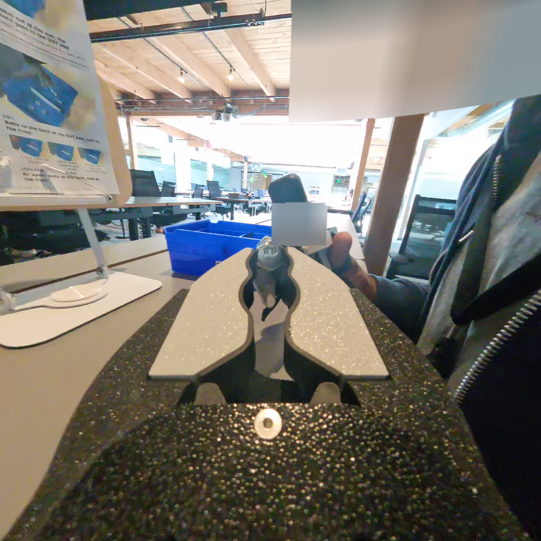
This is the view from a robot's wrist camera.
In the depth comparison of the bolt seen at <268, 257> and the surface at <359, 332>, the closer one is the surface at <359, 332>.
When the surface at <388, 301> and the surface at <450, 377> are compared by camera distance, the farther is the surface at <388, 301>.
The surface at <265, 434> appears at a camera distance of 5.0 cm.
